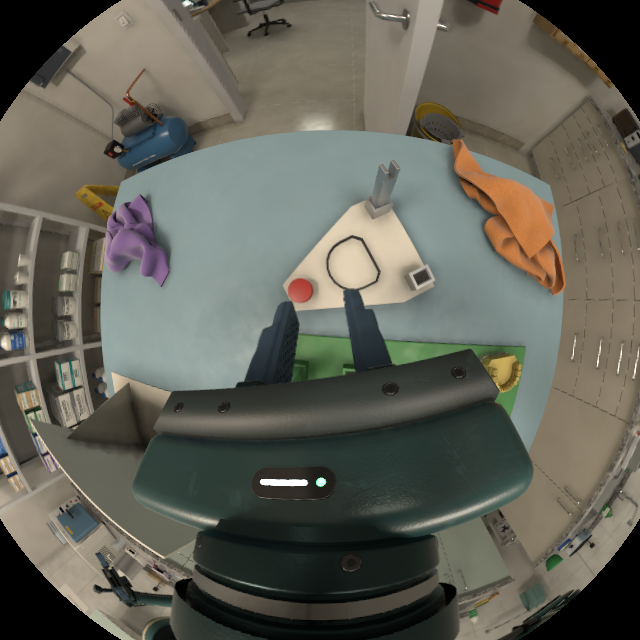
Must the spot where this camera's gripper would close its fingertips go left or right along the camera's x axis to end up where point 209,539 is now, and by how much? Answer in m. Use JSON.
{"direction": "left", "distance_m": 0.022}

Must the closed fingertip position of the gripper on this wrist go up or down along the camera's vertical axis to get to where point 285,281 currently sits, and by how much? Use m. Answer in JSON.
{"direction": "up", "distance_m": 0.044}

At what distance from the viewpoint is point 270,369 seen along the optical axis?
0.095 m

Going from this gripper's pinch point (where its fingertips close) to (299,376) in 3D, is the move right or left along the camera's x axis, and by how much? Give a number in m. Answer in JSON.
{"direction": "left", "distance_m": 0.026}

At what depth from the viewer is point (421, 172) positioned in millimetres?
284

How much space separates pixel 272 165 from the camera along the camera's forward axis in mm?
311

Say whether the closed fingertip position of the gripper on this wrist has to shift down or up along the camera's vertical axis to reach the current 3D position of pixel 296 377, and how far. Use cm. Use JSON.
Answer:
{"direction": "down", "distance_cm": 7.5}

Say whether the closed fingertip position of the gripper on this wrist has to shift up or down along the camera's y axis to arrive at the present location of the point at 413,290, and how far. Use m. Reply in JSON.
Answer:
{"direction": "up", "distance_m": 0.030}

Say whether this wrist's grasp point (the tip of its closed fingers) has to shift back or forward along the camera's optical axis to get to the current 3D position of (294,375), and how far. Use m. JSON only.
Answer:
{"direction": "forward", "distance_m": 0.107}

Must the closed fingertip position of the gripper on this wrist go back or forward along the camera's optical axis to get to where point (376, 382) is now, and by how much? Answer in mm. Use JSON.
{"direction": "back", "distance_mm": 92}

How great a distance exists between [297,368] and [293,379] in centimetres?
4.4

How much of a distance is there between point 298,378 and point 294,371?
1.0 cm

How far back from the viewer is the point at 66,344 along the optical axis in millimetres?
890

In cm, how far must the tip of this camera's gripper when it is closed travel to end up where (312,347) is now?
16.9

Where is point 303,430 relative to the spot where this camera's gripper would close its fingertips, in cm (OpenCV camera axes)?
(-0.4, 3.6, -10.0)

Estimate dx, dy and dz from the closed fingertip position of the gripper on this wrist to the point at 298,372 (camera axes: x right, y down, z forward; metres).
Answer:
(-0.027, 0.072, 0.120)

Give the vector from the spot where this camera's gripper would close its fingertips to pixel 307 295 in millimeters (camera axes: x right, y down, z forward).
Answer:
(-16, -23, 135)

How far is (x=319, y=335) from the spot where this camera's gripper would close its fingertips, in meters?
0.165

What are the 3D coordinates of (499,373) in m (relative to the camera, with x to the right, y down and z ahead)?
(0.266, 0.079, 0.256)
